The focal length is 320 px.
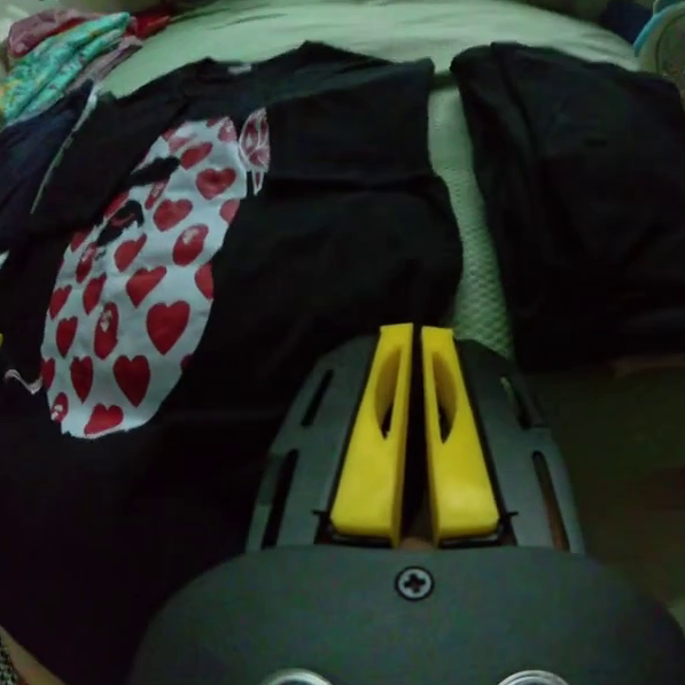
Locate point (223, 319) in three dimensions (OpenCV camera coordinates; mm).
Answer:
(-83, -16, 219)

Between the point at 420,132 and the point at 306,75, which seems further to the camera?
the point at 306,75

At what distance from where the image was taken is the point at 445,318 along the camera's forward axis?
20.2 centimetres

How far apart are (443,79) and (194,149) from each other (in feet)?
0.97

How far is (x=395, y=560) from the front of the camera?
4.7 cm

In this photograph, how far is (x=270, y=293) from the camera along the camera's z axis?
22.1 cm

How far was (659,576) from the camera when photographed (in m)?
0.40

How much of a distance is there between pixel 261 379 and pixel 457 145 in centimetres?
26.8

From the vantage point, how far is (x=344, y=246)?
22.9 cm

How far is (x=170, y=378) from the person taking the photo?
0.720ft

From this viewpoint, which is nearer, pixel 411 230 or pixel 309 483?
pixel 309 483

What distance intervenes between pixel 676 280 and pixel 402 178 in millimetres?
222

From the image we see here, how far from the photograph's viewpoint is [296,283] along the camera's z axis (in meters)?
0.22

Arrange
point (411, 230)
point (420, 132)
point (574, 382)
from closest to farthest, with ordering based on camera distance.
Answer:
point (574, 382) < point (411, 230) < point (420, 132)

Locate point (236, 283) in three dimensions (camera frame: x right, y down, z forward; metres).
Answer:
(-0.077, -0.041, 0.227)

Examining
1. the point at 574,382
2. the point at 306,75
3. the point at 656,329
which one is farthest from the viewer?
the point at 306,75

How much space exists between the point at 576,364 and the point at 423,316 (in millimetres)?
99

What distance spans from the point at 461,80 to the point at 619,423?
348mm

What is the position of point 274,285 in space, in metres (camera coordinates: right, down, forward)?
(-0.048, -0.039, 0.223)

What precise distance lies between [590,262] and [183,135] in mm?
428

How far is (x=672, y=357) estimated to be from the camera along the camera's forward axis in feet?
0.41

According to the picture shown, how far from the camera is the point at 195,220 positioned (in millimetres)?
265

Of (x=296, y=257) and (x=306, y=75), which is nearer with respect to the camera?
(x=296, y=257)
